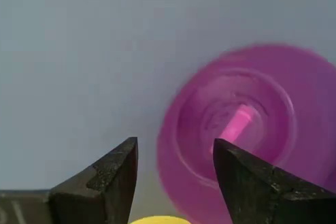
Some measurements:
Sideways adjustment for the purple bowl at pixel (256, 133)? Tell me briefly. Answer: 5.8 centimeters to the right or so.
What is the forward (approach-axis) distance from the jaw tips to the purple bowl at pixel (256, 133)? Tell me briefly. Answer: Around 3.9 centimeters to go.
